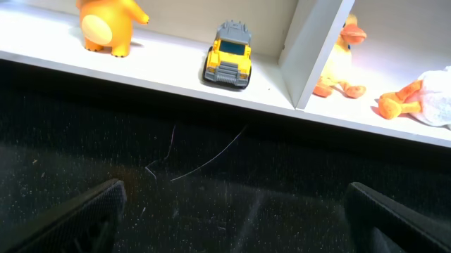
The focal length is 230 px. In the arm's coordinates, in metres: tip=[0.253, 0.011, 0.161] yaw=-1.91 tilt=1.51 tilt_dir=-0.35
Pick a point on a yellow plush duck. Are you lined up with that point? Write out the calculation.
Yellow plush duck: at (337, 70)
Where the gripper would land if lowered vertically: below the image
Error right in the image ≈ 0.160 m
Error up in the image ≈ 0.286 m
Image right, in the arm's axes = (cos(yaw), sin(yaw)) = (cos(-1.91), sin(-1.91)) = (-0.333, -0.943)
Image up, in the arm's axes = (-sin(yaw), cos(yaw)) = (0.943, -0.333)
Move = error right * image right + error up * image up = 0.160 * (-0.333, -0.943) + 0.286 * (0.943, -0.333) = (0.216, -0.246) m
Goal = tip + move = (0.253, 0.011) + (0.216, -0.246) = (0.469, -0.235) m
Length of the move = sqrt(0.216^2 + (-0.246)^2) = 0.327 m
Lined up (within 0.02 m)? 0.327 >= 0.02, so no
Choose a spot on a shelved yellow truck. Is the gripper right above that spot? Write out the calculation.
Shelved yellow truck: at (227, 67)
Where the gripper would land if lowered vertically: below the image
Error right in the image ≈ -0.005 m
Error up in the image ≈ 0.212 m
Image right, in the arm's axes = (cos(yaw), sin(yaw)) = (cos(-1.91), sin(-1.91)) = (-0.333, -0.943)
Image up, in the arm's axes = (-sin(yaw), cos(yaw)) = (0.943, -0.333)
Move = error right * image right + error up * image up = -0.005 * (-0.333, -0.943) + 0.212 * (0.943, -0.333) = (0.202, -0.066) m
Goal = tip + move = (0.253, 0.011) + (0.202, -0.066) = (0.455, -0.055) m
Length of the move = sqrt(0.202^2 + (-0.066)^2) = 0.213 m
Lined up (within 0.02 m)? 0.213 >= 0.02, so no
